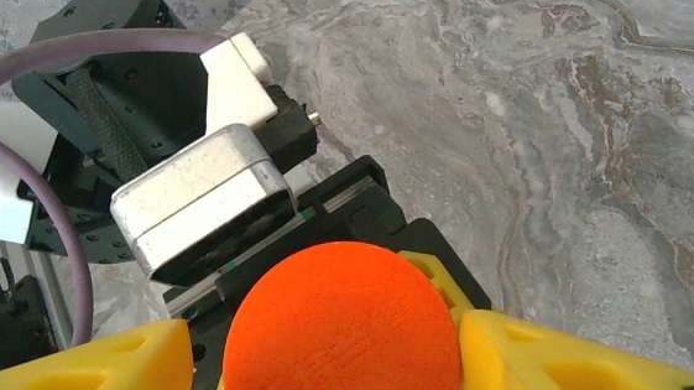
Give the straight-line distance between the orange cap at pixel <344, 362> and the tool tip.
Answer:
It measures 0.006 meters.
